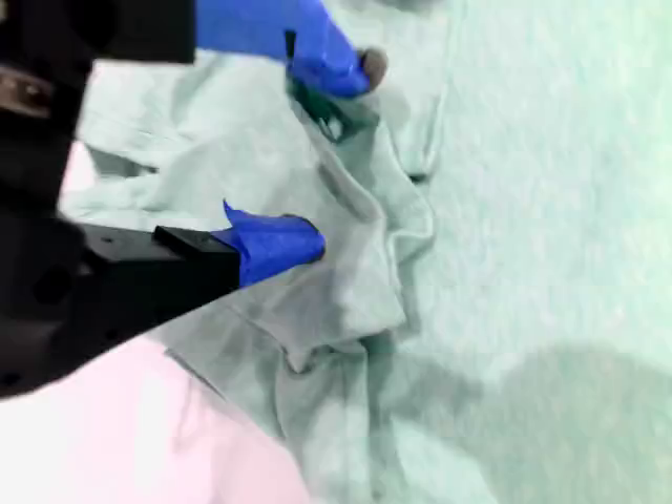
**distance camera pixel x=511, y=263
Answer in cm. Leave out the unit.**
12.1

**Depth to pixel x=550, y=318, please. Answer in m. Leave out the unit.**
0.114

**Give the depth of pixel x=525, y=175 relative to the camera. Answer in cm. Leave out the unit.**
12.3

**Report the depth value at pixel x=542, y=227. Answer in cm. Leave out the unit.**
11.9

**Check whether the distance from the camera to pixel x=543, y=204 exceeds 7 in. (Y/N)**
N

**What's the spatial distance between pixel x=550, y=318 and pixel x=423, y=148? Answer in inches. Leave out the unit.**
2.5

